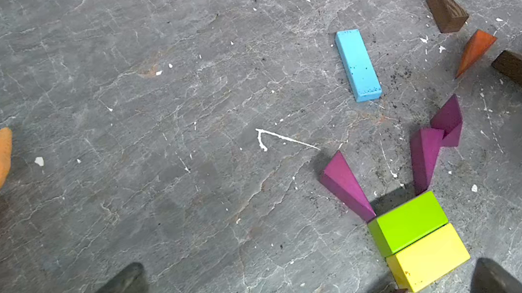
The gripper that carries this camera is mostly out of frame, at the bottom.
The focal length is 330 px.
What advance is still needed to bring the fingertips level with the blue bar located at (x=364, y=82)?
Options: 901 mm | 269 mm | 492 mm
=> 269 mm
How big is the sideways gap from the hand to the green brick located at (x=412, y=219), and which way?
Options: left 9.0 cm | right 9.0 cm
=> right 9.0 cm
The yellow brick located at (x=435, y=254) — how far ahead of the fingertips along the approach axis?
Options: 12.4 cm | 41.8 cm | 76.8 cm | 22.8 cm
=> 12.4 cm
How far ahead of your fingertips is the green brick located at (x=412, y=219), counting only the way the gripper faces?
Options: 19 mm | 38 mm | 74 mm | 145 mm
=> 145 mm
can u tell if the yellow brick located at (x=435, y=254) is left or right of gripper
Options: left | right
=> right
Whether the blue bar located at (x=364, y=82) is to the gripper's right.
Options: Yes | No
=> Yes
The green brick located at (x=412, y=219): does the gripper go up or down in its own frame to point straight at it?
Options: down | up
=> down
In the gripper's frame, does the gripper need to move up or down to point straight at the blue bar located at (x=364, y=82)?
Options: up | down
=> down
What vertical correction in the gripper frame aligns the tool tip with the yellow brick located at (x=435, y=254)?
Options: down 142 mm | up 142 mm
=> down 142 mm
